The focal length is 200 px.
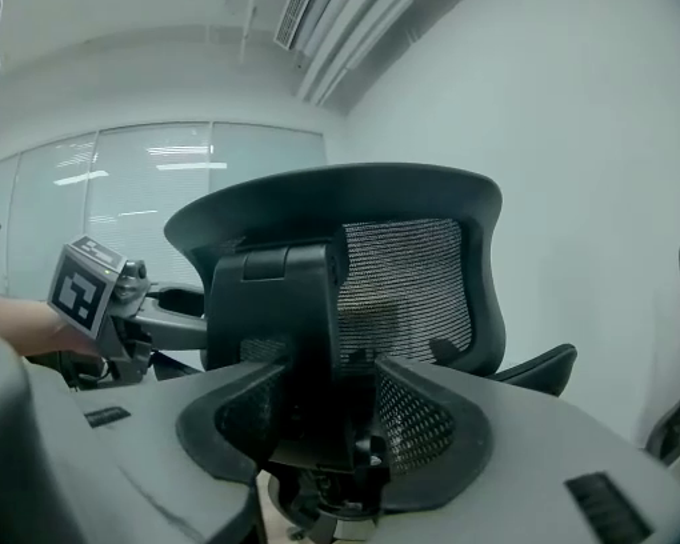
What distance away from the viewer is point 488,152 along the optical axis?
31.17 inches

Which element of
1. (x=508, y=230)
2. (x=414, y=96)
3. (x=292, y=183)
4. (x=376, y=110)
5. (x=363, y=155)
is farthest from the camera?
(x=363, y=155)

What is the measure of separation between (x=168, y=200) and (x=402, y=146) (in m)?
1.857

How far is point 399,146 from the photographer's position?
51.73 inches

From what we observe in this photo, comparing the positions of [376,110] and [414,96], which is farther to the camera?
[376,110]

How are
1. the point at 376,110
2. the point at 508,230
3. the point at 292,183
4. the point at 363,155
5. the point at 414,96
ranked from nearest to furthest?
the point at 292,183
the point at 508,230
the point at 414,96
the point at 376,110
the point at 363,155

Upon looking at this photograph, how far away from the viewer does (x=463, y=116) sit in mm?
845

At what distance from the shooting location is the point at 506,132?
26.88 inches

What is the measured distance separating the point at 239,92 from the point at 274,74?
1.525 feet

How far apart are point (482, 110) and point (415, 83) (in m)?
0.609

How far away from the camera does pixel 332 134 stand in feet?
6.031

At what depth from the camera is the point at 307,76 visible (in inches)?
52.52

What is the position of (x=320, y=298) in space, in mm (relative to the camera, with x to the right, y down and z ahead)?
(-9, 13, 98)

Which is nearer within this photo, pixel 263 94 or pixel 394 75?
pixel 394 75

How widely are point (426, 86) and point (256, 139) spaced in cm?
144.3

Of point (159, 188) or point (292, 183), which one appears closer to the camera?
point (292, 183)

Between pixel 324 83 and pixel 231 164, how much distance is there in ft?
3.820

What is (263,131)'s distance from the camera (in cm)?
151.9

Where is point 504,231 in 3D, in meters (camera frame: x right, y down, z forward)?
(0.801, -0.182, 0.814)

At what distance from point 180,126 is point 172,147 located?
21.8cm

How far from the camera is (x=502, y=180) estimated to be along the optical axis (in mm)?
774

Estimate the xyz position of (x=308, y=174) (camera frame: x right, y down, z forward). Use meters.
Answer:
(-0.014, -0.045, 0.085)

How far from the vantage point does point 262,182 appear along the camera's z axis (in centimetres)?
9.2
